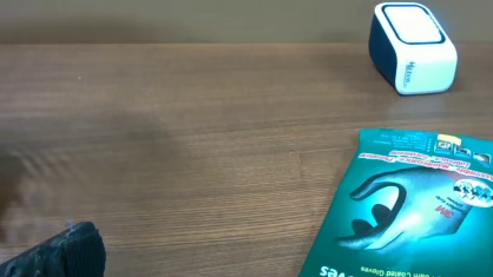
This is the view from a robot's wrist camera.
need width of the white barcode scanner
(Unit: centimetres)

~11.4 cm

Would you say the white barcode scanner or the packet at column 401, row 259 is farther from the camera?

the white barcode scanner

